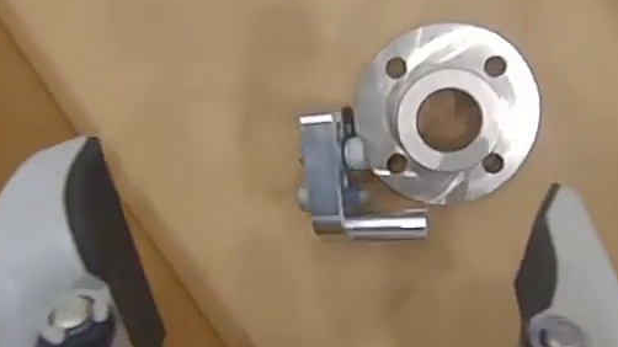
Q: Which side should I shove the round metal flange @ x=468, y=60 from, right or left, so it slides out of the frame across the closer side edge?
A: left
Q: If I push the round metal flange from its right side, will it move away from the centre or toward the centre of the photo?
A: toward the centre
